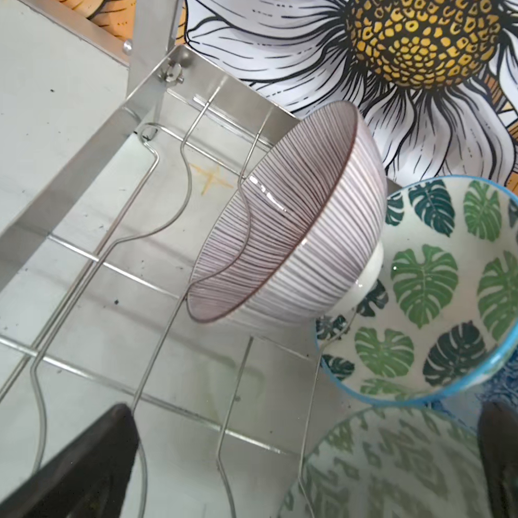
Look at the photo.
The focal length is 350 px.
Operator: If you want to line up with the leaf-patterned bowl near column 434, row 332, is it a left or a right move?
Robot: Right.
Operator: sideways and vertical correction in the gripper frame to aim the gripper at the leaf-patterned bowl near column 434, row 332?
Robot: Right: 7.3 cm, down: 5.1 cm.
